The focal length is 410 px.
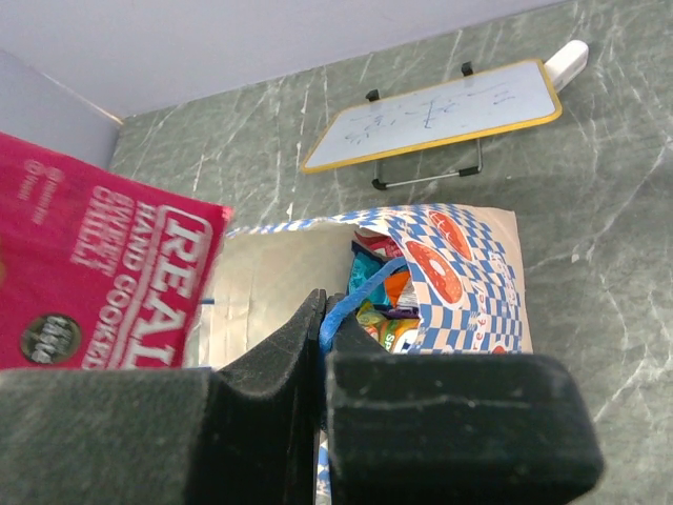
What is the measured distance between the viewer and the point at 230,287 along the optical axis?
1.313 feet

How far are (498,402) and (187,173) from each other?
85.4cm

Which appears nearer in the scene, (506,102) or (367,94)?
(506,102)

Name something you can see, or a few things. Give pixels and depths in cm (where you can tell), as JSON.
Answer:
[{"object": "bag", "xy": [463, 279]}, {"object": "packets", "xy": [384, 310], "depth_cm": 43.6}, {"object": "red-pink packet", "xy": [100, 274]}]

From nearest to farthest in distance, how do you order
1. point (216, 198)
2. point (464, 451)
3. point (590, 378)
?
point (464, 451), point (590, 378), point (216, 198)

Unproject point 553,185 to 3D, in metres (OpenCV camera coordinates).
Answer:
(0.264, -0.080, 0.518)

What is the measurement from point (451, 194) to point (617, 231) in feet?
0.663

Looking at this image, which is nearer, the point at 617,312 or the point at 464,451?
the point at 464,451

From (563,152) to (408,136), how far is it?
211 mm

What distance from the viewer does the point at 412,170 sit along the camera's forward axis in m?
0.607

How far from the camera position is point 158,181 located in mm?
840

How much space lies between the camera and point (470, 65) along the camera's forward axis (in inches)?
23.11

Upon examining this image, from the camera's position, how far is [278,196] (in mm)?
696

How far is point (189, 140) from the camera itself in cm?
83.9

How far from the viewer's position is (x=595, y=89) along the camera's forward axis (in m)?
0.534

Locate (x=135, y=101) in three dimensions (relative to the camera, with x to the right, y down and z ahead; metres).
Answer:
(-0.465, -0.329, 0.911)

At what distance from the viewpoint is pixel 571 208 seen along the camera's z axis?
1.641 ft

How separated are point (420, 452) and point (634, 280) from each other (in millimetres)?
522
